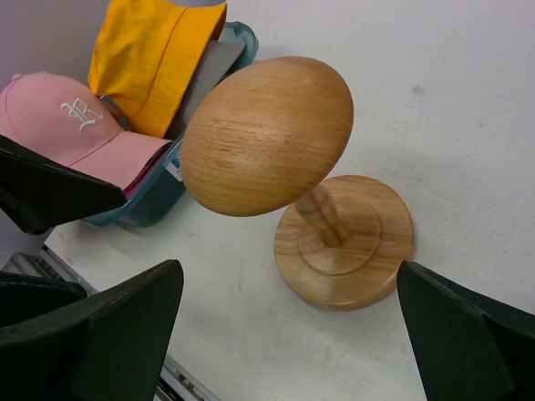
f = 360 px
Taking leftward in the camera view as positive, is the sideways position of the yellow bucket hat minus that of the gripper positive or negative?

Positive.

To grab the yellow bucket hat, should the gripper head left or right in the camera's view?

Left.

